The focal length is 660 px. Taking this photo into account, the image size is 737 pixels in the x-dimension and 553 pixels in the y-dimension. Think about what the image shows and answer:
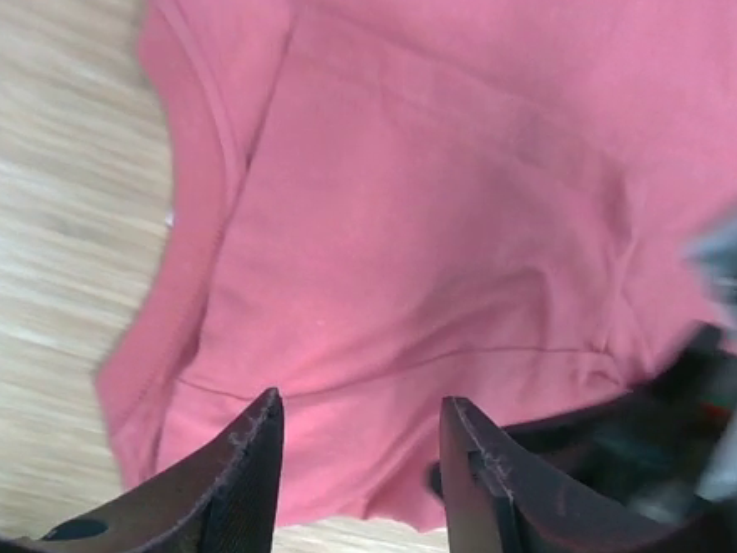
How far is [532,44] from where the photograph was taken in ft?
1.041

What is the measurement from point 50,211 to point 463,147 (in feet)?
0.609

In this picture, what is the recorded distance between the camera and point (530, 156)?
325mm

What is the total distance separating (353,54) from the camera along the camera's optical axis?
0.299 m

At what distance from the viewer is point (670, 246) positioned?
35.0 cm

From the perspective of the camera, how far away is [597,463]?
178mm

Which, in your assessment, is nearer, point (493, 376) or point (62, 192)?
point (62, 192)

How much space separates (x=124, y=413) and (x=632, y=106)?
0.946 feet

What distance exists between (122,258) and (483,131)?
176mm

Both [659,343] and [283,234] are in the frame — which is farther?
[659,343]

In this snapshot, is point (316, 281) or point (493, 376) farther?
point (493, 376)

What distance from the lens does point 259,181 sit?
0.977ft

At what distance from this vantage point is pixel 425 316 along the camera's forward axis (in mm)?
325

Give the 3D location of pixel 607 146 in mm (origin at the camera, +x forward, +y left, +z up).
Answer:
(333, -120, 65)

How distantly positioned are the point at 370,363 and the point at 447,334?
0.041 meters

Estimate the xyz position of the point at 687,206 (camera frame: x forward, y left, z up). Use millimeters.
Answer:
(349, -170, 37)

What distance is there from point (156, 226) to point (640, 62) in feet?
0.810

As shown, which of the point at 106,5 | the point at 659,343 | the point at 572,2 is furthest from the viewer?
the point at 659,343

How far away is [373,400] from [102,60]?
0.193m

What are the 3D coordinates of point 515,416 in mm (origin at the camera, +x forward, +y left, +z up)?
(344, -79, -75)

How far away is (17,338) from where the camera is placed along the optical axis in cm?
28.4

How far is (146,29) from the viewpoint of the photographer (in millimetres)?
279

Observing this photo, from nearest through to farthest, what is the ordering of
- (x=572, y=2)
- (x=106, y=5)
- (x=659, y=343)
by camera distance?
(x=106, y=5)
(x=572, y=2)
(x=659, y=343)
